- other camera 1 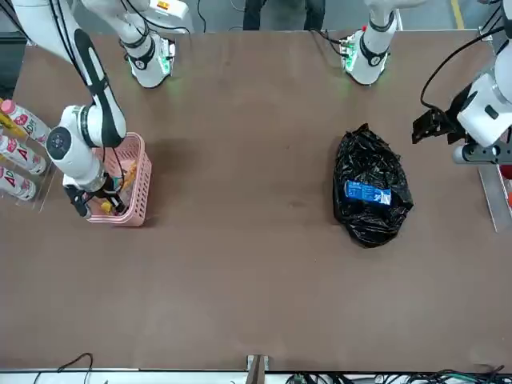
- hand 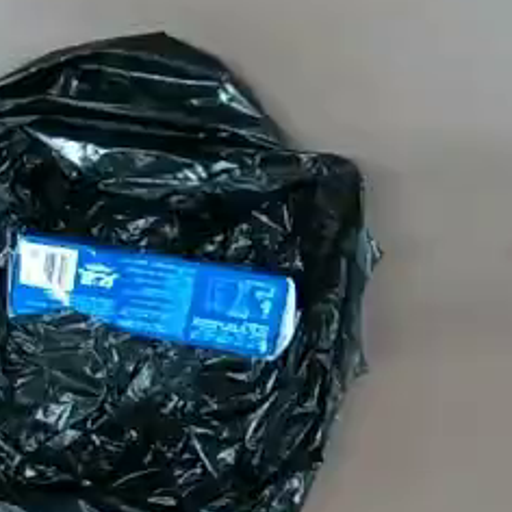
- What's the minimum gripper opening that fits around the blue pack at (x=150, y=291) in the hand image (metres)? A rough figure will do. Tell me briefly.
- Maybe 0.05 m.
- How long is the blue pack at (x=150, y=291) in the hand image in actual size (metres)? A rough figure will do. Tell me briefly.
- around 0.19 m
